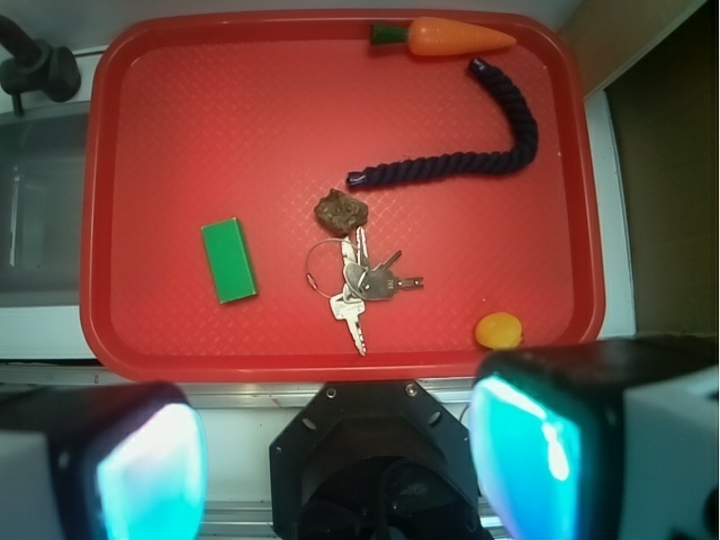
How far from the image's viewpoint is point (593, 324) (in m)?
0.292

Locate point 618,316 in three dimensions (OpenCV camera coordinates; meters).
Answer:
(0.244, 0.036, 0.314)

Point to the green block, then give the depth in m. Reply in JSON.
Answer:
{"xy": [228, 260], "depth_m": 0.297}

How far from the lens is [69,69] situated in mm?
303

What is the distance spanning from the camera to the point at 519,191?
311mm

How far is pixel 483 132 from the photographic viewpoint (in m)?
0.315

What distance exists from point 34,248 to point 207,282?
16.7 centimetres

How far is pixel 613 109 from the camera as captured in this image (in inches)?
12.59

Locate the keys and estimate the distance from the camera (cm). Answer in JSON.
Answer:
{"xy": [363, 284], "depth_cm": 30.0}

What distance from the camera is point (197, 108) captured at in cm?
31.5

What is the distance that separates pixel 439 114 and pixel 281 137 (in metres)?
0.137

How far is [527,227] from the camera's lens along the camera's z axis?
0.309 metres

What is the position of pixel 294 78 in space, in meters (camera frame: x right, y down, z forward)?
(-0.042, -0.172, 0.318)

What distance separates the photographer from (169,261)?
303 mm

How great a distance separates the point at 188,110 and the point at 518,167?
0.285 m

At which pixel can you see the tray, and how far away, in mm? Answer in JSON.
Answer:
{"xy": [169, 124], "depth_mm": 313}

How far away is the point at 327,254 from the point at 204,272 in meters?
0.103
